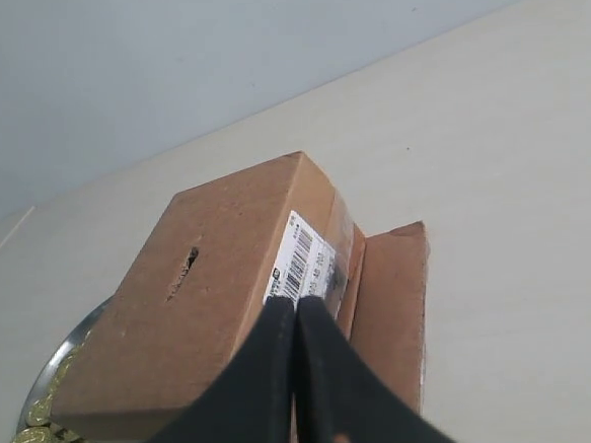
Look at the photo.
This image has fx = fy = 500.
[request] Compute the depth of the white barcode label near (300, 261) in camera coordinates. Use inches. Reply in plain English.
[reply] Seen from the camera, the white barcode label near (300, 261) lies at a depth of 12.2 inches.
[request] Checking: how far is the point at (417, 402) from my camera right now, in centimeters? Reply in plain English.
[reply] In camera coordinates, the point at (417, 402) has a depth of 28.9 centimeters.
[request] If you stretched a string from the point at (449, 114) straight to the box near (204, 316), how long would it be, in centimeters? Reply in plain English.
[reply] The Euclidean distance from the point at (449, 114) to the box near (204, 316) measures 32.3 centimeters.
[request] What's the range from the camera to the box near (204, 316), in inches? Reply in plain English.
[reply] Measured from the camera, the box near (204, 316) is 11.0 inches away.
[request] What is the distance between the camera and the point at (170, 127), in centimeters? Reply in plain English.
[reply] From the lens, the point at (170, 127) is about 80.2 centimeters away.
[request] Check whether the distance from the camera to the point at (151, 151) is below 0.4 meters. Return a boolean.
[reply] false
